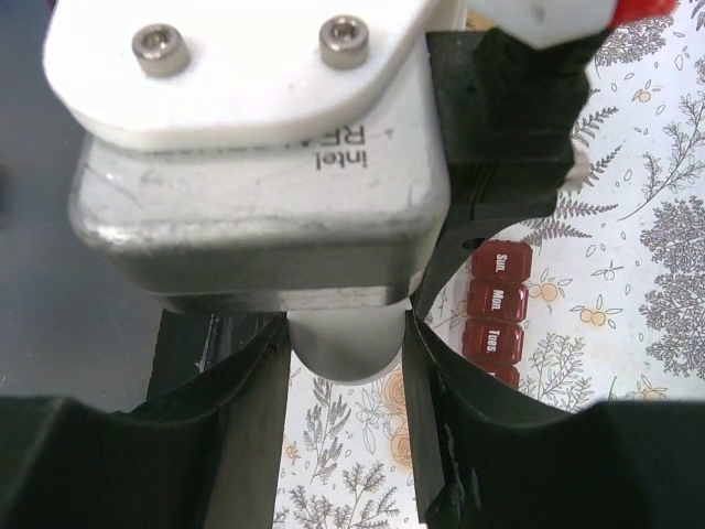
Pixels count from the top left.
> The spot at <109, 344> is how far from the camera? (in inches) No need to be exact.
17 inches.
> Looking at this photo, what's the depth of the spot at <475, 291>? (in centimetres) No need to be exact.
31 centimetres.
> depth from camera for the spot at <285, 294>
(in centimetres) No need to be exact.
6 centimetres.
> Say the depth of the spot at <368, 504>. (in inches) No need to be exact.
13 inches.
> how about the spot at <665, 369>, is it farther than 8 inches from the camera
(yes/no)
Yes.
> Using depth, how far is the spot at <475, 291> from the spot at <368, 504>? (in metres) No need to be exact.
0.18 metres.
